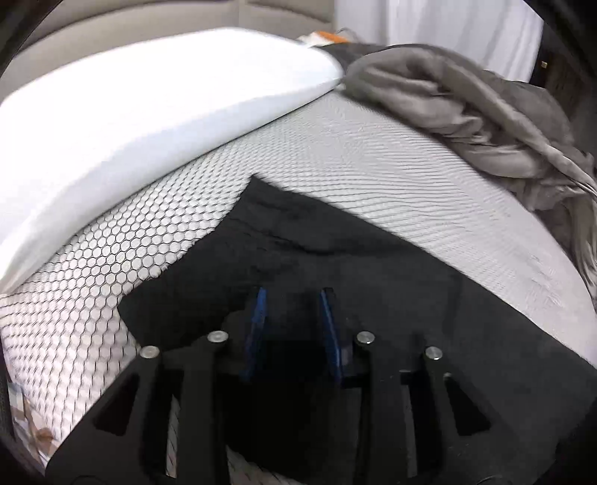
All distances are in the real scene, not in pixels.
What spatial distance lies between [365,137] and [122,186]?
15.93 inches

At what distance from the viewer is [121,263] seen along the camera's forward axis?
16.4 cm

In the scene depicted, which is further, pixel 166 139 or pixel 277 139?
pixel 277 139

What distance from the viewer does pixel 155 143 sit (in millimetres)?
205

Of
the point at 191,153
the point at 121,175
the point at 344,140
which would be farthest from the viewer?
the point at 344,140

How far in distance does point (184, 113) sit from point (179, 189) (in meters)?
0.095

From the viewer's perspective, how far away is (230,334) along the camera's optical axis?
0.082 metres

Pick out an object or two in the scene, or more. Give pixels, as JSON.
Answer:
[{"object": "patterned white mattress cover", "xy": [355, 160]}, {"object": "white pillow", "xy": [131, 112]}, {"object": "pants", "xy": [373, 291]}]

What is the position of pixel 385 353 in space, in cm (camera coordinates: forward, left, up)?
(7.1, -3.4, -4.3)

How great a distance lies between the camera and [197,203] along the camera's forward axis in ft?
0.746

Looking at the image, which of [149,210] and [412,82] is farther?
[412,82]

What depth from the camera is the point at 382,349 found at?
0.241 feet

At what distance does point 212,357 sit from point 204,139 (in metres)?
0.279

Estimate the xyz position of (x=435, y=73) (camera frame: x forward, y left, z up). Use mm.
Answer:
(345, -325, 371)

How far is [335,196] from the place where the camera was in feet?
0.892

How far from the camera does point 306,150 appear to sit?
13.09 inches

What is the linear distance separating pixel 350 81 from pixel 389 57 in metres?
0.126

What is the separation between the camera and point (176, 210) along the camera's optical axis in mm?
216
